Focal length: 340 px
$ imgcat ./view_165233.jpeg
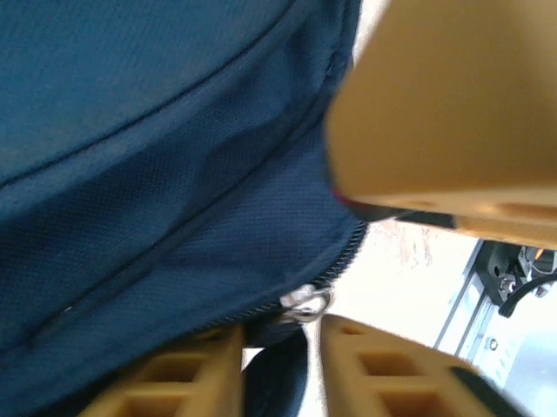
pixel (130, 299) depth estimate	2.4 inches
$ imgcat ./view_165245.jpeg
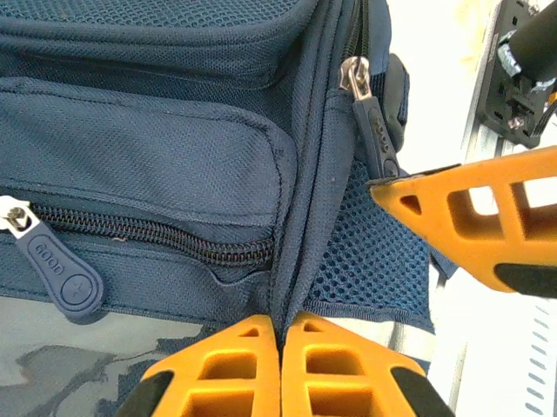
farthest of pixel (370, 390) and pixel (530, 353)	pixel (530, 353)
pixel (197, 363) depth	2.7 inches
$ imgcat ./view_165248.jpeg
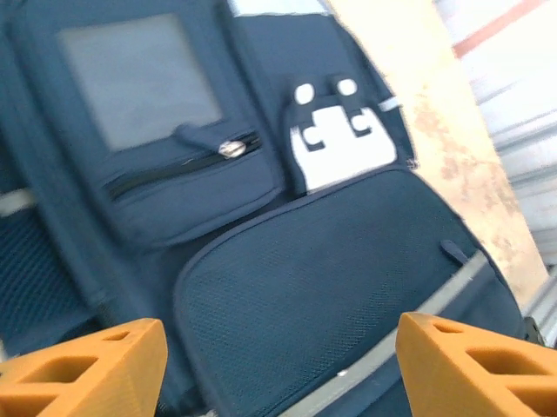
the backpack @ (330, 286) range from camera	8.9 inches
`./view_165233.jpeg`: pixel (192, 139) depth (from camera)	2.6 inches
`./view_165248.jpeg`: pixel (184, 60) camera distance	8.7 inches
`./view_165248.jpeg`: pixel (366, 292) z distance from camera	9.4 inches
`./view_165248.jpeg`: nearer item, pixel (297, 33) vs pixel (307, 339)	pixel (307, 339)
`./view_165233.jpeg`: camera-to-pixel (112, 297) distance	2.4 inches
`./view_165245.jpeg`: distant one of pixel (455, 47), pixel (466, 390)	pixel (455, 47)
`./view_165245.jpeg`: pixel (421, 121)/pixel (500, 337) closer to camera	pixel (500, 337)
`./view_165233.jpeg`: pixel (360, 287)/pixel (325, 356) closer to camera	pixel (325, 356)
